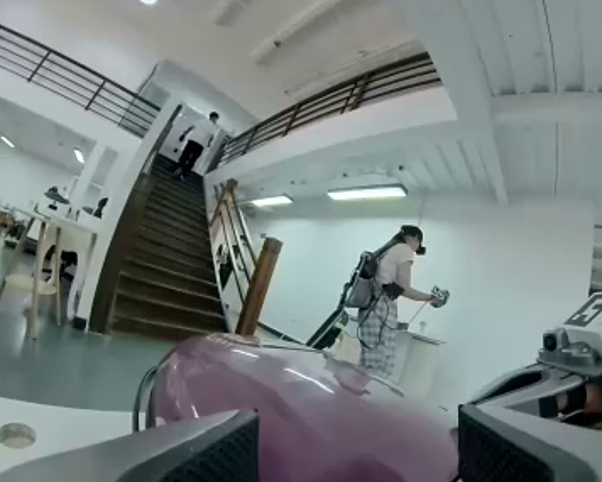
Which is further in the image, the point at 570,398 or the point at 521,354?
the point at 521,354

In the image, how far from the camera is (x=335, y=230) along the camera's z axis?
4.052m

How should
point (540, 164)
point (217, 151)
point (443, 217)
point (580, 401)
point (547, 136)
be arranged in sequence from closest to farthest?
point (580, 401)
point (547, 136)
point (540, 164)
point (443, 217)
point (217, 151)

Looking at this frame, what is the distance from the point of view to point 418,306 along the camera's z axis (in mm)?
2608

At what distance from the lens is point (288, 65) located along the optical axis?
643.0 cm

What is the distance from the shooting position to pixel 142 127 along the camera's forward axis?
546.5 cm

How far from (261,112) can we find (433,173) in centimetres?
570.6

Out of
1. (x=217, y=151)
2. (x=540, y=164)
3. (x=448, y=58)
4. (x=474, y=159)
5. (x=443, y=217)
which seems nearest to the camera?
(x=448, y=58)

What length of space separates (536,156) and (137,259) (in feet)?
13.765

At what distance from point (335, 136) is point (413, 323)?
2248 millimetres

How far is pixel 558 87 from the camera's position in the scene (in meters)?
1.100

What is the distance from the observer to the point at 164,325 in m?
2.328

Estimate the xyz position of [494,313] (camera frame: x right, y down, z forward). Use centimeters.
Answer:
(187.2, 67.1, 196.7)

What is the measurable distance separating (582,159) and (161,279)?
14.336 ft

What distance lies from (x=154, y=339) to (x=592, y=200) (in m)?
4.501

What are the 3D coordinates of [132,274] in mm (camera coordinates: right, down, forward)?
(-1768, 295, 2556)

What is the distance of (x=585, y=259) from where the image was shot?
1480 millimetres

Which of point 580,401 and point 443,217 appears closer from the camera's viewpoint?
point 580,401

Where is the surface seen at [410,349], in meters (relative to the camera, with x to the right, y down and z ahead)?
(0.997, 1.008, 2.093)

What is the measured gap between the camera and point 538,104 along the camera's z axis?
1.228 meters

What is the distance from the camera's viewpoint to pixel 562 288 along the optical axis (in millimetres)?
1568

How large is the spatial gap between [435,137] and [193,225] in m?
3.674
